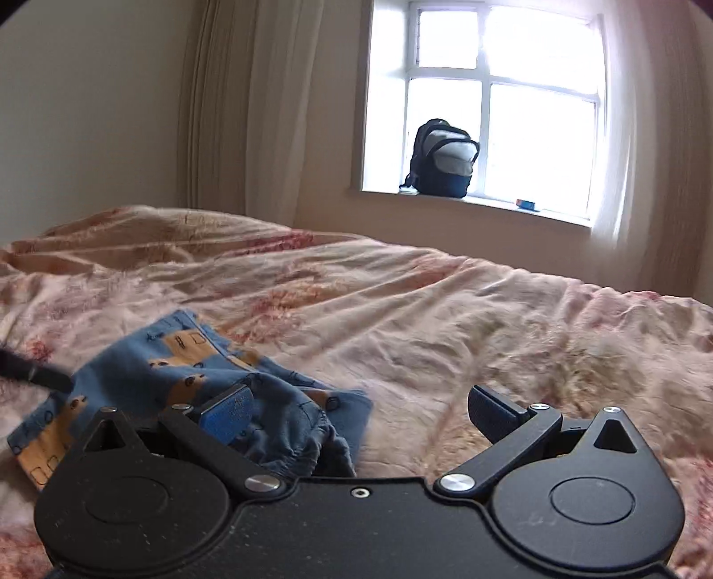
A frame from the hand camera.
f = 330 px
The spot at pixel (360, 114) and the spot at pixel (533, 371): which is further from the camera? The spot at pixel (360, 114).
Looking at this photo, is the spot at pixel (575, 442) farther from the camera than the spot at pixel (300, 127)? No.
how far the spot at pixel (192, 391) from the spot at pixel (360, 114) Around 182.5 cm.
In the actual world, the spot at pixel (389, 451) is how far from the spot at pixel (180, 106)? Around 255.9 cm.
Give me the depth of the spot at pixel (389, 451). Around 19.9 cm.
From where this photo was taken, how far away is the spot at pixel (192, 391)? Around 19.8 cm.
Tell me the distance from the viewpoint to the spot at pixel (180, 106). Around 179.8 cm.
